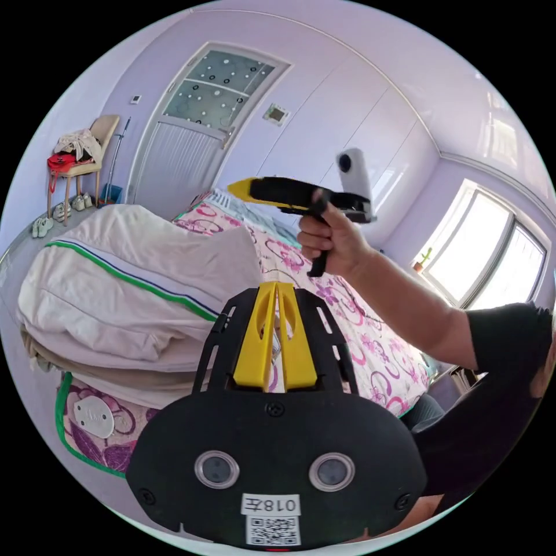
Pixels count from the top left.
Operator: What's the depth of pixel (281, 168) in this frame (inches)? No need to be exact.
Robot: about 49 in
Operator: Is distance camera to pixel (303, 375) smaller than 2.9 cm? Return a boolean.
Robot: false
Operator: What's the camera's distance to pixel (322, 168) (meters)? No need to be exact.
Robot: about 1.29 m
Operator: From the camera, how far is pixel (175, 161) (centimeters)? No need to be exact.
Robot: about 105 cm
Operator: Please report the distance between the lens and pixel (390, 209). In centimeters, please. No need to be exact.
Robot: about 163 cm
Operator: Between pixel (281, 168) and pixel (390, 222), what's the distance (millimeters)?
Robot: about 1536 mm
